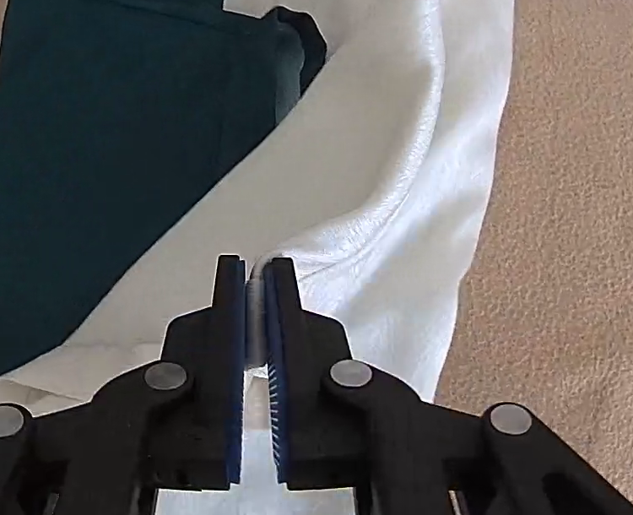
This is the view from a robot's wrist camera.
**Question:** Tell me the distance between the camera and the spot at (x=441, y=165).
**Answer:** About 17.2 centimeters from the camera.

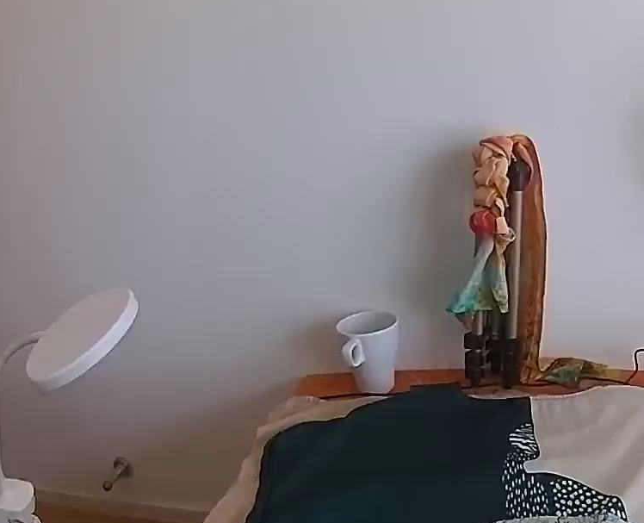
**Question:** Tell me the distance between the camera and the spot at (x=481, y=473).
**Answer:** About 49.2 centimeters from the camera.

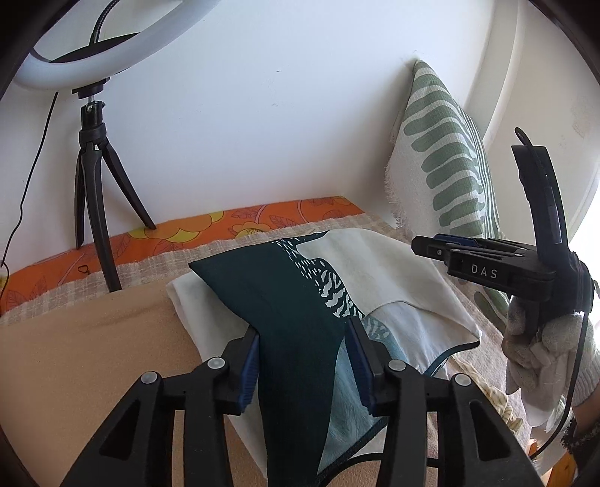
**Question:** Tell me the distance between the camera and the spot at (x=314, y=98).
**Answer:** About 31.2 centimeters from the camera.

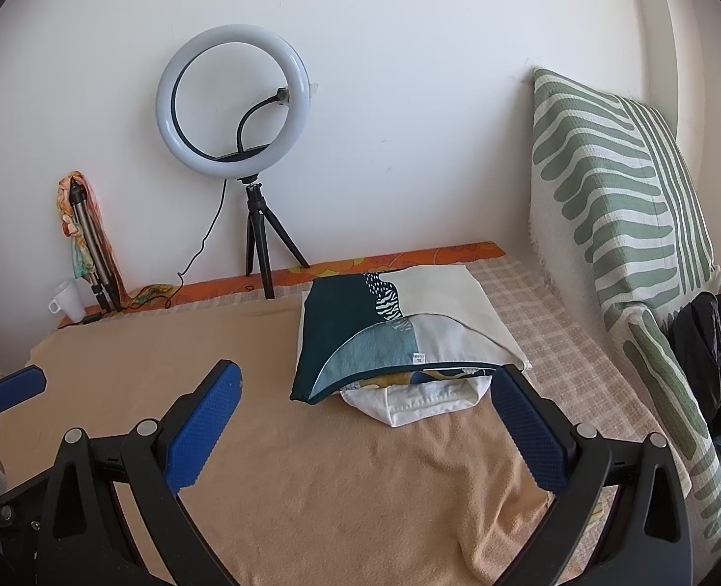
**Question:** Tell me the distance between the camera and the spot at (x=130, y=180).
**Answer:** About 44.1 centimeters from the camera.

